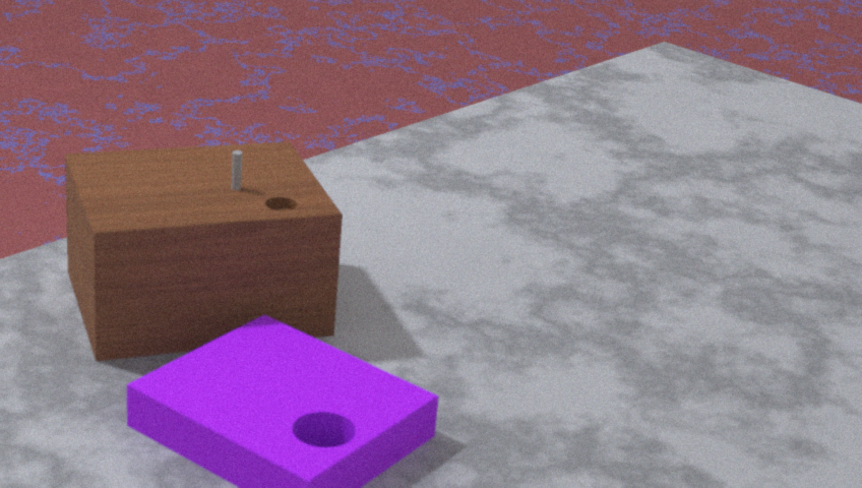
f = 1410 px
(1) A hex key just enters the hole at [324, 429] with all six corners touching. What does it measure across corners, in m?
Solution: 0.02
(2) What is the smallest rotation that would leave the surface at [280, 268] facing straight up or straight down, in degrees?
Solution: 90
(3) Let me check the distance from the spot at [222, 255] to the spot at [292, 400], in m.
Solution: 0.08
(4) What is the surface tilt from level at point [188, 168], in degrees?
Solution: 0
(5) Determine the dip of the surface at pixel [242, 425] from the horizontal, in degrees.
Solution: 0
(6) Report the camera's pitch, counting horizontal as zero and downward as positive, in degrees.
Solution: 26
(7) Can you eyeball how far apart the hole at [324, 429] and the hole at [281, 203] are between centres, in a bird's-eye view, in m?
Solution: 0.11
